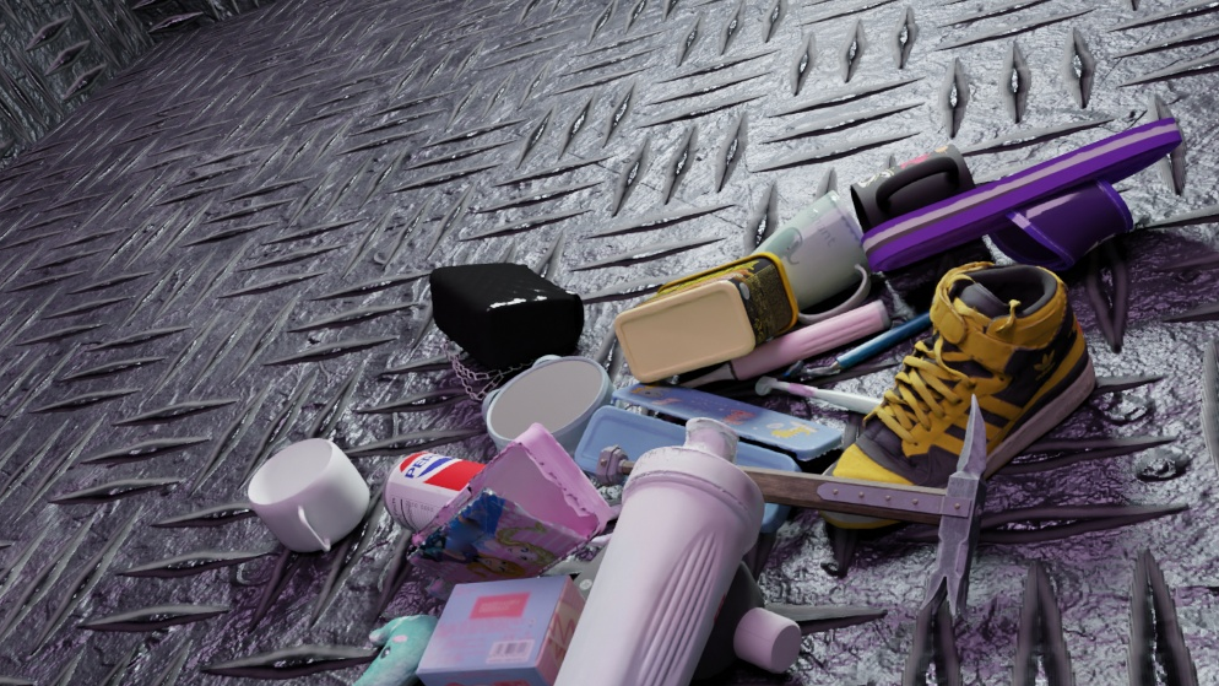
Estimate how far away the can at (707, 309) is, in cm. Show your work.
Edges: (621, 348), (792, 291)
True size across the view ≈ 15.8 cm
Size in the image = √((792 − 621)² + (348 − 291)²) = 180 px
Focal length ≈ 1130 px
Distance from the camera = focal length × true size ÷ size in the image = 1130 × 15.8 ÷ 180 = 99.2 cm
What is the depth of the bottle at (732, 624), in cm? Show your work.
Edges: (583, 577), (798, 655)
True size across the view ≈ 16.0 cm
Size in the image = √((798 − 583)² + (655 − 577)²) = 229 px
Distance from the camera = focal length × true size ÷ size in the image = 1130 × 16.0 ÷ 229 = 79.0 cm
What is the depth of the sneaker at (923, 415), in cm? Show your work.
Edges: (1050, 271), (924, 487)
True size across the view ≈ 17.9 cm
Size in the image = √((1050 − 924)² + (487 − 271)²) = 250 px
Distance from the camera = focal length × true size ÷ size in the image = 1130 × 17.9 ÷ 250 = 80.9 cm
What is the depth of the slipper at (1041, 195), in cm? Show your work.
Edges: (867, 260), (1181, 141)
True size across the view ≈ 28.3 cm
Size in the image = √((1181 − 867)² + (260 − 141)²) = 336 px
Distance from the camera = focal length × true size ÷ size in the image = 1130 × 28.3 ÷ 336 = 95.2 cm
